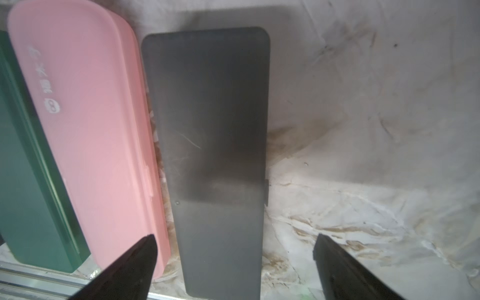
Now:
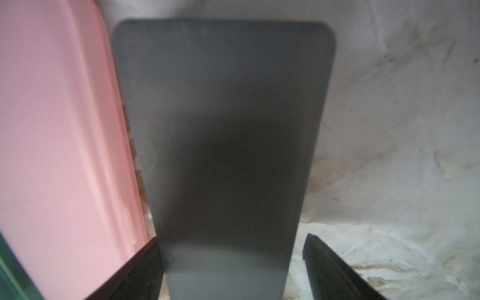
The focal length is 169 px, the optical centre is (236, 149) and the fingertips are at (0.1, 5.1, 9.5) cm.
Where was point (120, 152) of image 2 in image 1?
[144, 129]
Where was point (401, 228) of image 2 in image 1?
[367, 191]
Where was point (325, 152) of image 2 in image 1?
[291, 123]
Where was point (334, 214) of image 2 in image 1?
[307, 177]
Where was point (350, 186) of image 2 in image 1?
[316, 152]
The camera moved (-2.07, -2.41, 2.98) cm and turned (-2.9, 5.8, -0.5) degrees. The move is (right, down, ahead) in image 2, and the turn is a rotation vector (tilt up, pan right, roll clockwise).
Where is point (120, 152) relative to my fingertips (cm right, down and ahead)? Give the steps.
Same point in image 1: (144, 129)
Lens distortion: small
Without the rotation = (144, 129) rotated by (2.9, -5.8, 0.5) degrees = (120, 118)
Disparity in y = 118 - 152 = -34 px
Pixels from centre = 118 - 149 = -31 px
Depth = (focal length × move down - pixels from centre × move ahead) / disparity = (169 × (-2.41) - (-31) × 2.98) / (-34) = (-407.29 - (-92.38)) / (-34) = -314.91 / (-34) = 9.3 cm
Right of the camera = (x - centre x) × depth / focal length = (120 - 236) × 9.3 / 169 = -6.4 cm
Down from the camera = (y - centre y) × depth / focal length = (152 - 149) × 9.3 / 169 = 0.2 cm
Offset = (right, down, depth) - fingertips = (-6.4, 0.2, 9.3) - (0.1, 5.1, 9.5) = (-6.5, -4.9, -0.2) cm
Would closing now pinch that exact spot? no
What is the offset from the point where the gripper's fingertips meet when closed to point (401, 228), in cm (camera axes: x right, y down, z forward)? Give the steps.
Same point in image 1: (367, 191)
Lens distortion: small
Without the rotation = (367, 191) rotated by (2.9, -5.8, 0.5) degrees = (340, 180)
Disparity in x = 340 - 401 = -61 px
Pixels from centre = 340 - 236 = 104 px
Depth = (focal length × move right - pixels from centre × move ahead) / disparity = (169 × (-2.07) - 104 × 2.98) / (-61) = (-349.83 - 309.92) / (-61) = -659.75 / (-61) = 10.8 cm
Right of the camera ≈ 10.6 cm
Down from the camera ≈ 4.8 cm
Offset = (right, down, depth) - fingertips = (10.6, 4.8, 10.8) - (0.1, 5.1, 9.5) = (10.5, -0.3, 1.3) cm
Would closing now pinch that exact spot? no
